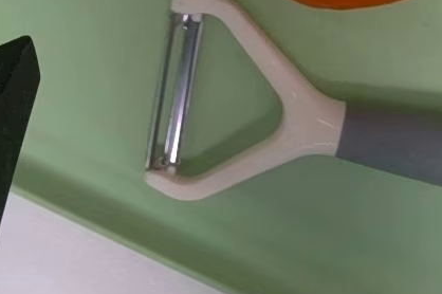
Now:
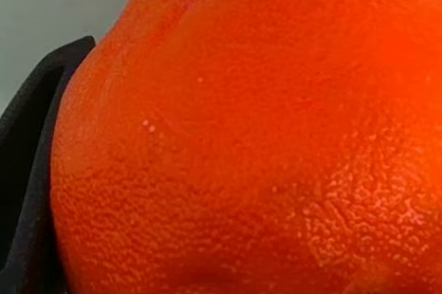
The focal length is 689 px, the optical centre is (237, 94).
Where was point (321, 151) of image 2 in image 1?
out of view
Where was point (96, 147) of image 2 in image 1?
out of view
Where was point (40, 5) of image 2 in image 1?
out of view
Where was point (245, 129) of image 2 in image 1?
out of view
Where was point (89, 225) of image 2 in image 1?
out of view
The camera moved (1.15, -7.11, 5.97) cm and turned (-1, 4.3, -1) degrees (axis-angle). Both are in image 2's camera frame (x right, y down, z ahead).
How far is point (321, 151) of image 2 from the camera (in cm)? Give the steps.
In image 1: out of view, so can't triangulate
Depth ≈ 6.8 cm
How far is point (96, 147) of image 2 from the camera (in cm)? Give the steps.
In image 1: out of view, so can't triangulate
Depth ≈ 7.5 cm
